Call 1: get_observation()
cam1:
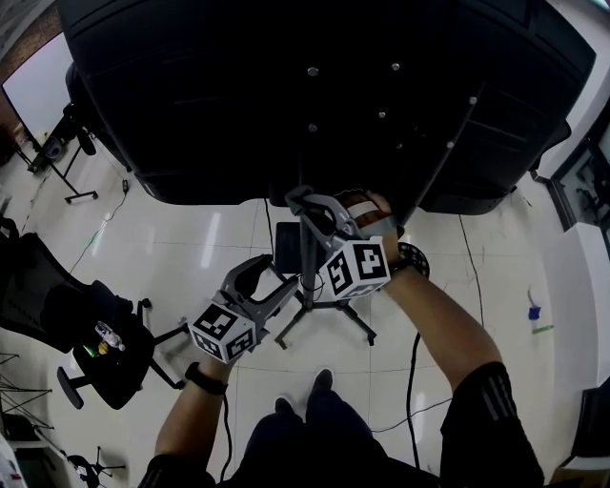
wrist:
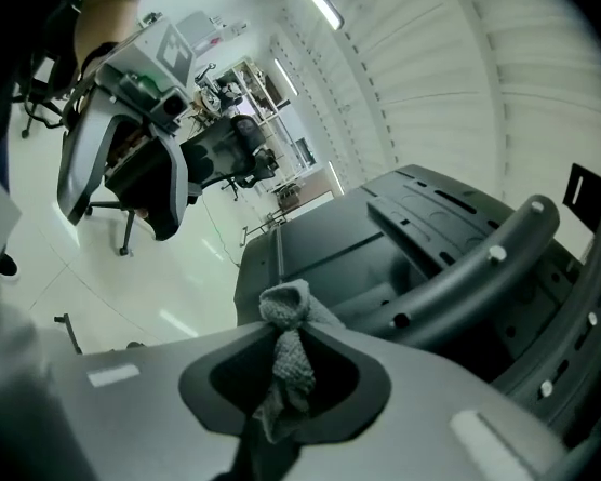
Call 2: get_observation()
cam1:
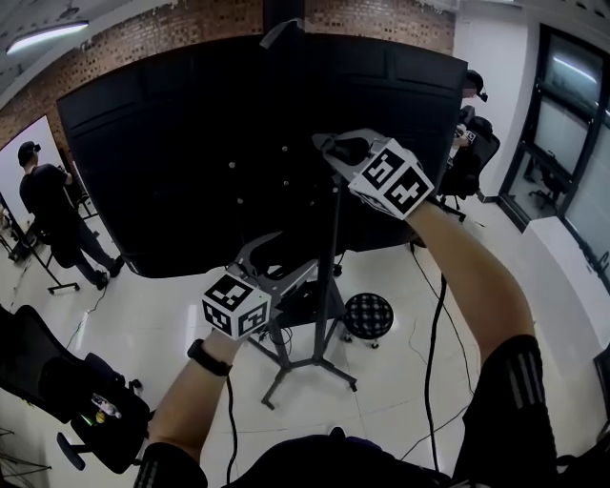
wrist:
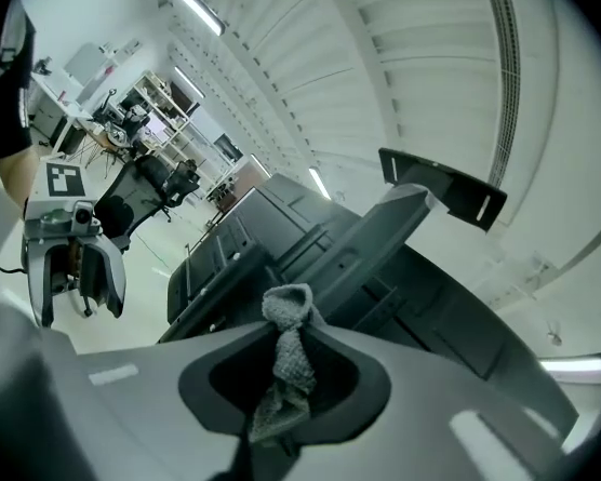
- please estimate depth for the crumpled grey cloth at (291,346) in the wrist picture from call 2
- around 9 cm
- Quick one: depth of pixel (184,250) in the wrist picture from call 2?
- around 259 cm
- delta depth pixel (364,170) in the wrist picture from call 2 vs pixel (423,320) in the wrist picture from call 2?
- around 186 cm
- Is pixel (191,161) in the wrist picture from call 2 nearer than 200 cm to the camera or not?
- no
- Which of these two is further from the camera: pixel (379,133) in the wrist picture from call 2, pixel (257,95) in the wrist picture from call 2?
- pixel (257,95) in the wrist picture from call 2
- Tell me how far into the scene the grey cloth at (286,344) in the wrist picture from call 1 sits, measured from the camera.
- around 9 cm
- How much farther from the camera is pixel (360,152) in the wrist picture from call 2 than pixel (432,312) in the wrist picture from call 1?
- 178 cm
